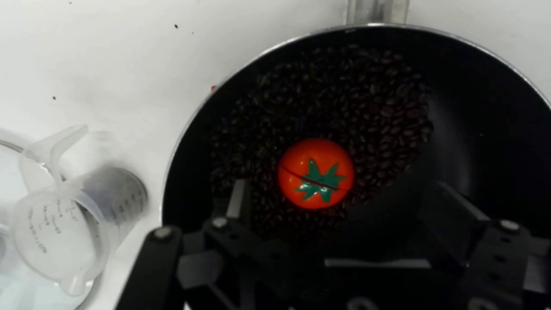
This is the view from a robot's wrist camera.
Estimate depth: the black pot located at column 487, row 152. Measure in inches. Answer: 8.9 inches
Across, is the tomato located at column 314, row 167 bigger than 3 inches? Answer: no
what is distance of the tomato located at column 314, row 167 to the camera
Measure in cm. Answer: 24.9 centimeters
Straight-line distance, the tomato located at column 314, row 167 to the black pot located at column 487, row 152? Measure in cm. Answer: 12.3 centimeters
